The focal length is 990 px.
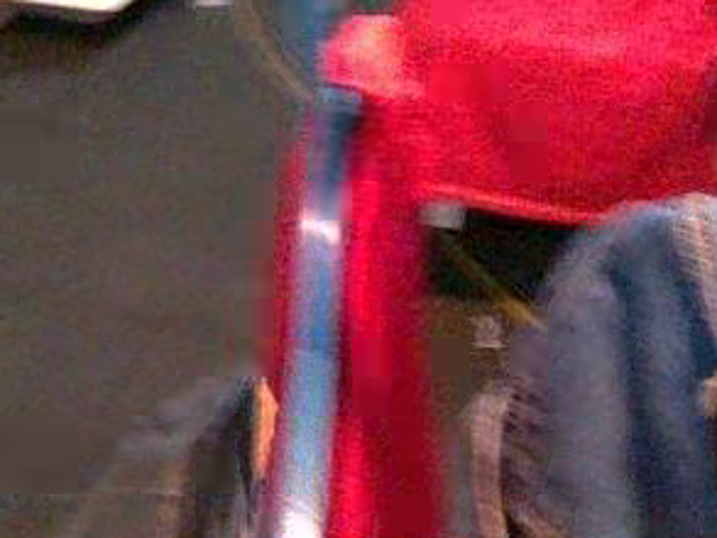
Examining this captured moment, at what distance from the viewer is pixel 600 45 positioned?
3.776 ft

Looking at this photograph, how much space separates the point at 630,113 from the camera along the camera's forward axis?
1145 mm

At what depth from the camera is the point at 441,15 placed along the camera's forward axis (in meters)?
1.20

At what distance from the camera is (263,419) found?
0.13 m

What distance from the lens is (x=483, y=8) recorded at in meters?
1.19

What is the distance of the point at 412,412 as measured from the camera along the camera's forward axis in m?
0.14

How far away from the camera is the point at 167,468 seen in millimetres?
84

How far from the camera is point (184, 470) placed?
84mm

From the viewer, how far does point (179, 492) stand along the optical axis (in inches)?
3.22
